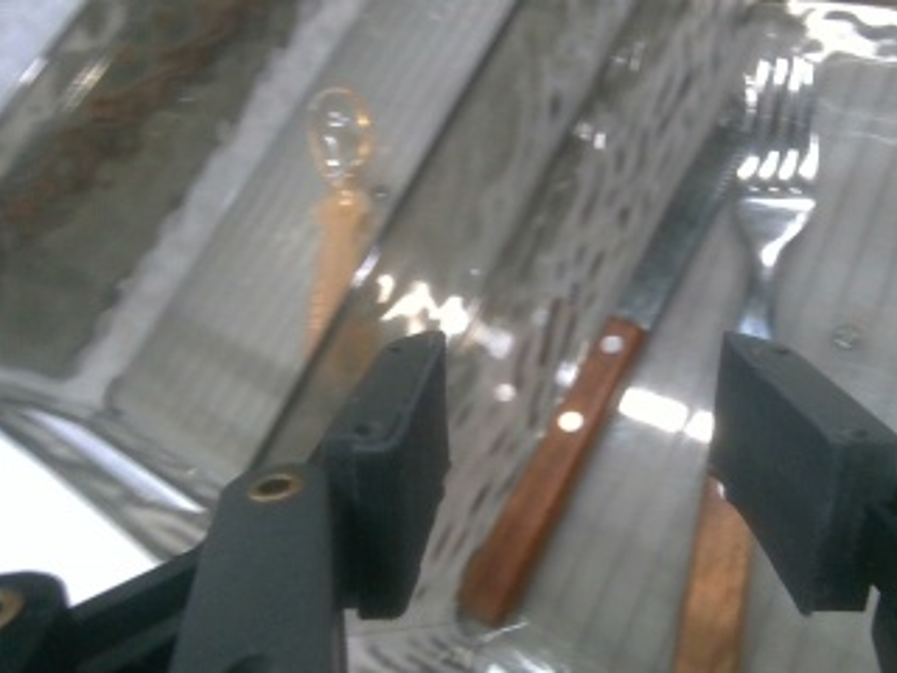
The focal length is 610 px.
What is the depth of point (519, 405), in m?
0.173
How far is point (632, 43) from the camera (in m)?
0.162
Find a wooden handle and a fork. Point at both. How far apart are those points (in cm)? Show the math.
Wooden handle: pixel (503, 559), depth ≈ 17.6 cm
Fork: pixel (780, 155), depth ≈ 21.1 cm
Offset across the image ≈ 15.9 cm
Depth offset = 21.1 − 17.6 = 3.5 cm
Straight-line distance = √(offset across the image² + depth offset²) = √(15.9² + 3.5²) = 16.3 cm
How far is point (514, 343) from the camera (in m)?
0.158
